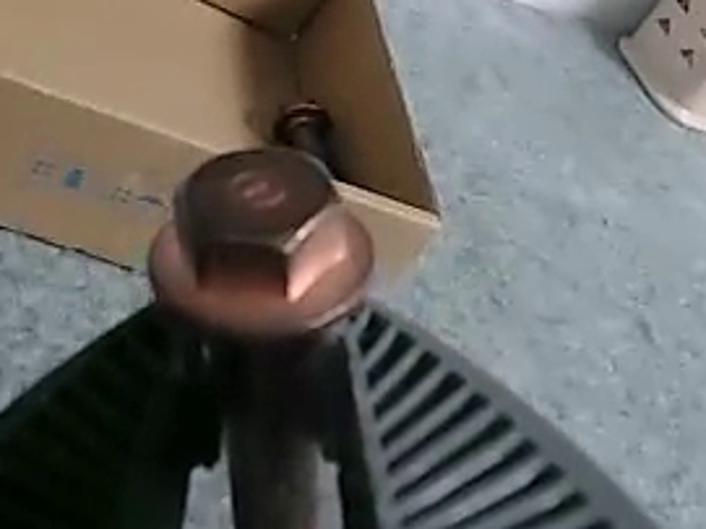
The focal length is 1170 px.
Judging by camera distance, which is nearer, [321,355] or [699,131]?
[321,355]

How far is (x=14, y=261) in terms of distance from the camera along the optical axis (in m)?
0.31

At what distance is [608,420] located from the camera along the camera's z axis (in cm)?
42.1

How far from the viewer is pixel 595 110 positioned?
608 mm

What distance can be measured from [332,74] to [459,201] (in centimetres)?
7.5

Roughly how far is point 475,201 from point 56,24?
0.18 m

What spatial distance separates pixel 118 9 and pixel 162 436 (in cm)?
33.1

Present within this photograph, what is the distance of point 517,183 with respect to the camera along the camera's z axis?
504mm

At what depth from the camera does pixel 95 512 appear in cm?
9.9

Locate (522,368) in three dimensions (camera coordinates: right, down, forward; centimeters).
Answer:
(5.8, 3.5, 41.3)

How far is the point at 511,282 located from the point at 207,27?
0.15 m

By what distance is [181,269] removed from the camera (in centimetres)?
11.7

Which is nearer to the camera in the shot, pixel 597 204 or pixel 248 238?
pixel 248 238

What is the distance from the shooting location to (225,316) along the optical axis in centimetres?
11.3

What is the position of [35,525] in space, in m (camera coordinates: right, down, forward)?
(-0.026, 0.021, 0.098)

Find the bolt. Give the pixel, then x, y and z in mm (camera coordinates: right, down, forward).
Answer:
[261, 246], at (-9, -2, 110)

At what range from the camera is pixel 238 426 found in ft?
0.40
